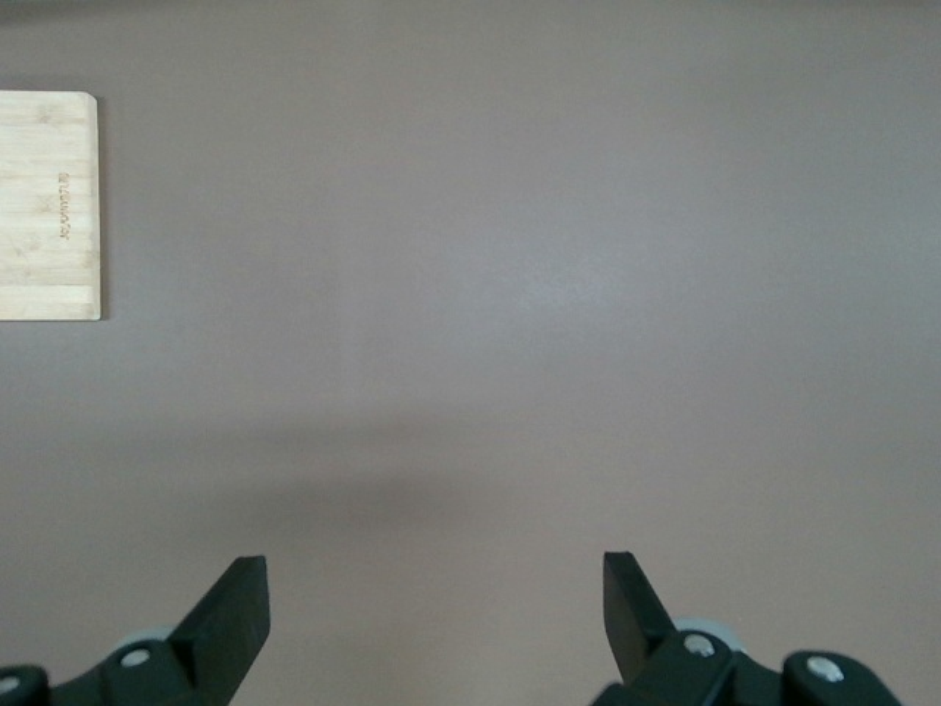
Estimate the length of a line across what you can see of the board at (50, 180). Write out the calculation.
Physical span: about 24.1 cm
Endpoints: (50, 91), (50, 319)
Apparent span = 319 - 91 = 228 px
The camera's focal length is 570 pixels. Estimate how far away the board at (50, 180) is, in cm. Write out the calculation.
Distance = focal length * physical span / apparent span = 570 * 24.1 / 228 = 60.2 cm
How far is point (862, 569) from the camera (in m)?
0.632
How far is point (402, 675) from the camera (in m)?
0.632
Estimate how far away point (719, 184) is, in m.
0.616
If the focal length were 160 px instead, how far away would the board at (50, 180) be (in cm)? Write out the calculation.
Distance = focal length * physical span / apparent span = 160 * 24.1 / 228 = 16.9 cm
